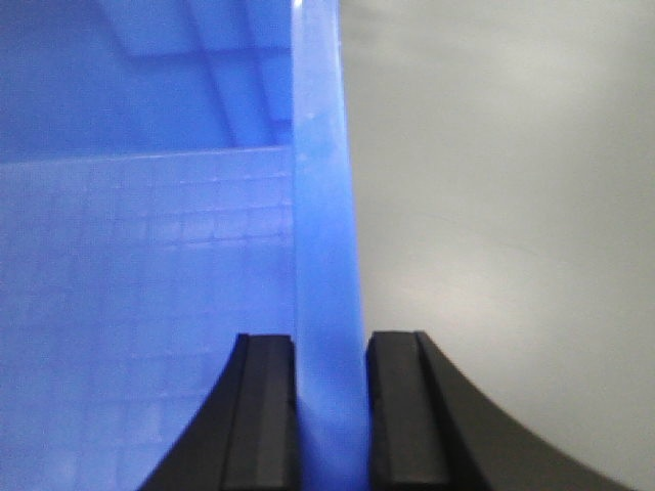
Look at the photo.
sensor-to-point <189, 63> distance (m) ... 0.25
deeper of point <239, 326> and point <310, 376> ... point <239, 326>
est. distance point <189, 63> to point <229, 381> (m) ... 0.20
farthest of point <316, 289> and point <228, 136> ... point <228, 136>
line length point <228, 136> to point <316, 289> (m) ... 0.23
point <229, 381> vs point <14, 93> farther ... point <14, 93>
